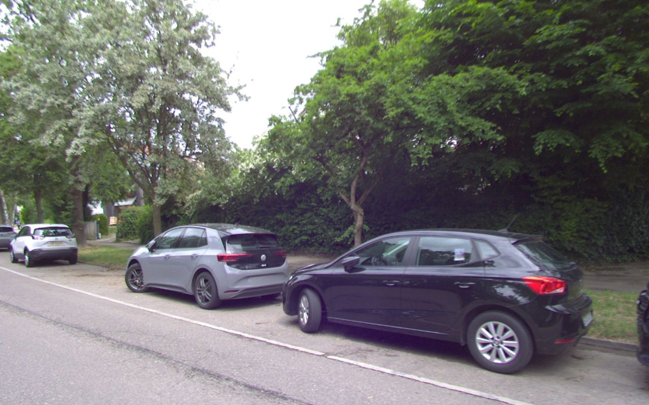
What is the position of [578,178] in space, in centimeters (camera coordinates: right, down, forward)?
(599, -55, 1050)

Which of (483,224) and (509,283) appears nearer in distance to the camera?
(509,283)

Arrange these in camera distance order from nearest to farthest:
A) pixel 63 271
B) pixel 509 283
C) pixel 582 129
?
pixel 509 283 < pixel 582 129 < pixel 63 271

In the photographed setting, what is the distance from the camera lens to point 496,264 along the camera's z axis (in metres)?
4.48

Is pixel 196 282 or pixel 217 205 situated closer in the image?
pixel 196 282

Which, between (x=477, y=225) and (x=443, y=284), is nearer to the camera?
(x=443, y=284)

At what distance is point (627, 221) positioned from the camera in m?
10.6

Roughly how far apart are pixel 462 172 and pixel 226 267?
6552 millimetres

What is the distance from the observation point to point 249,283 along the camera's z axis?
7.47 m

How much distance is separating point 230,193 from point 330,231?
18.2 ft

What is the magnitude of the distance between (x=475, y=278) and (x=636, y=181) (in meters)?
7.65

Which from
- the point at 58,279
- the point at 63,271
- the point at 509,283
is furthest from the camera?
the point at 63,271

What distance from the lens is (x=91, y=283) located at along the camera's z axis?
11214 millimetres

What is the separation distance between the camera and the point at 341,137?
9036 millimetres

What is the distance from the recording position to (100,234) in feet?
102

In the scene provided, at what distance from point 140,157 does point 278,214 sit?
5.28m

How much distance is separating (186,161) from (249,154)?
3200 millimetres

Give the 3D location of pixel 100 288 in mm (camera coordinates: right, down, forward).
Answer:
(-5632, 2112, 10255)

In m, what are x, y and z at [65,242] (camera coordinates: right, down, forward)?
(-9.88, 1.47, 15.53)

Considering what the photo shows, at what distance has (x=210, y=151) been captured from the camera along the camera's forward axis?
565 inches

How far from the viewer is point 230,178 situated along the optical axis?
14.8 metres

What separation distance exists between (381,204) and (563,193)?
469cm

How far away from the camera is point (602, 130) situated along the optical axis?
9004 mm
